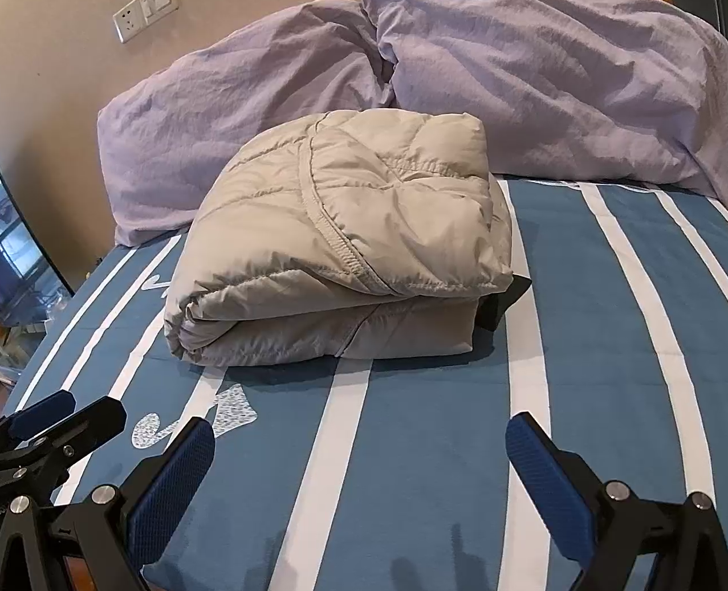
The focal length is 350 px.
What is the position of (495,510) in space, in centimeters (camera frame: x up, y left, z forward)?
(-12.2, -7.6, 16.4)

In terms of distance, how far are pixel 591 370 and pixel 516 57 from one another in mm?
375

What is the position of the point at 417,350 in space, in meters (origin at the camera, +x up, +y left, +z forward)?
(-0.039, -0.038, 0.248)

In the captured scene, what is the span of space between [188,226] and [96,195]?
52.7 cm

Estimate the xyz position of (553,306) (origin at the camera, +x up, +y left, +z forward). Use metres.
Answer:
(-0.007, -0.160, 0.266)

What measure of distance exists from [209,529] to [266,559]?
0.164ft

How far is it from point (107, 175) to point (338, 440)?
706 millimetres

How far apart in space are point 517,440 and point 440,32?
49.6cm

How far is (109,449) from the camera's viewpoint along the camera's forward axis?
0.810ft

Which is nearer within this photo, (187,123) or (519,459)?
(519,459)

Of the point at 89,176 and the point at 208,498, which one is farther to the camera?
the point at 89,176

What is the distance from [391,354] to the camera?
9.97 inches

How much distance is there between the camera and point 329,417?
0.237 m

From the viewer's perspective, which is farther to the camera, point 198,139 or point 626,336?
point 198,139

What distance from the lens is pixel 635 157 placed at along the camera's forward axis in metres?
0.352

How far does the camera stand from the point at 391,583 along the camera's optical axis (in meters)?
0.145

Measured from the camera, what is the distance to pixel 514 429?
0.099 meters

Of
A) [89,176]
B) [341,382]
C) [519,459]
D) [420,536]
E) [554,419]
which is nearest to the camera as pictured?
[519,459]

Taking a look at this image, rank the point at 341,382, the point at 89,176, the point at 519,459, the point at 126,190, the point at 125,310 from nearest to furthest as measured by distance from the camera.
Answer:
the point at 519,459, the point at 341,382, the point at 125,310, the point at 126,190, the point at 89,176

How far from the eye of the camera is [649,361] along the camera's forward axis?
201 mm

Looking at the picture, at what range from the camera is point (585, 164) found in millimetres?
384

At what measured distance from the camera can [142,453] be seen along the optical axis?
0.785 ft

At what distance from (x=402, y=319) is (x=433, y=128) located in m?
0.177
